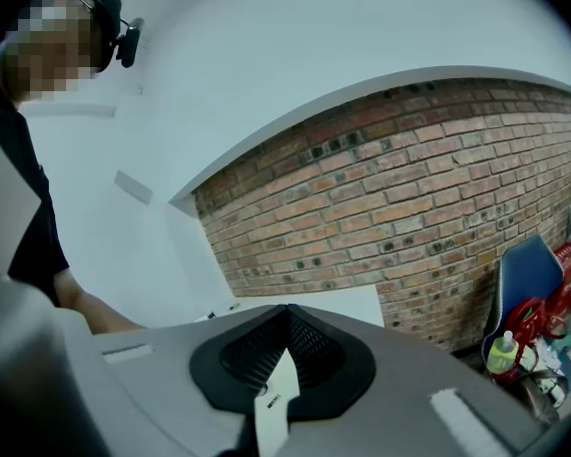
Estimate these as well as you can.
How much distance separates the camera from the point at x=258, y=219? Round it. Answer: The point at x=258, y=219 sits about 0.67 m away.
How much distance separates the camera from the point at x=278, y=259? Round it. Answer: The point at x=278, y=259 sits about 0.68 m away.
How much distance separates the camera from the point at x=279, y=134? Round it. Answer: The point at x=279, y=134 sits about 0.54 m away.
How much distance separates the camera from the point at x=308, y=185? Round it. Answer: The point at x=308, y=185 sits about 0.55 m away.
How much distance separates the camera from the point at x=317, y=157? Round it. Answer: The point at x=317, y=157 sits about 0.52 m away.
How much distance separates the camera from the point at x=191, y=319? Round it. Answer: The point at x=191, y=319 sits about 0.64 m away.
